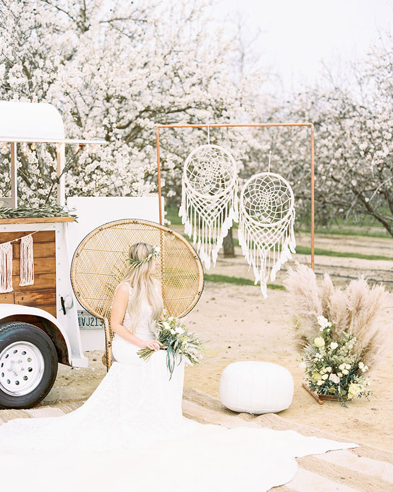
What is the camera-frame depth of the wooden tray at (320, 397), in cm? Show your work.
Edges: (301, 385), (341, 401)
Actual size across the view ≈ 34.7 cm
Size in pixels = √((341 - 301)² + (401 - 385)²) = 43 px
Focal length ≈ 590 px
Depth = focal length × actual size / size in pixels = 590 × 34.7 / 43 = 476.1 cm
